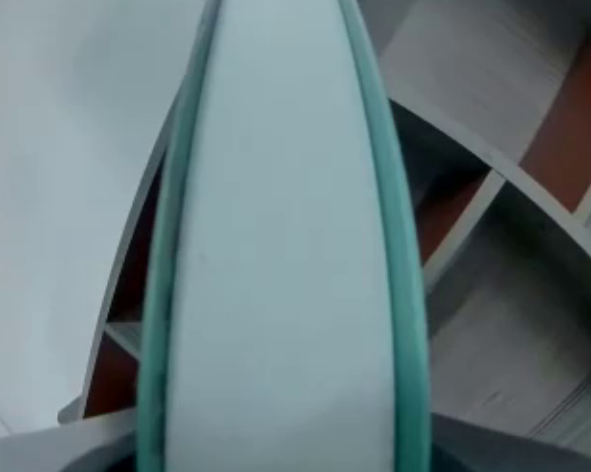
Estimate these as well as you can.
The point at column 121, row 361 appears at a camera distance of 34.5cm.
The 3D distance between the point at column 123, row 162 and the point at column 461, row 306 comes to 46.8cm.
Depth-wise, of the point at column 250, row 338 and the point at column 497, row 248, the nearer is the point at column 250, row 338.
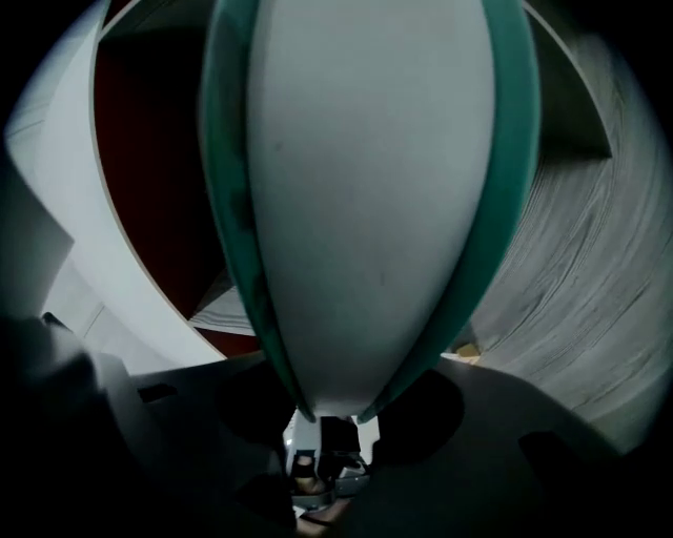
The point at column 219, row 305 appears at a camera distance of 17.7cm.
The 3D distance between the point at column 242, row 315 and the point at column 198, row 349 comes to 73.5cm.
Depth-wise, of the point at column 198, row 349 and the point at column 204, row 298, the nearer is the point at column 204, row 298.
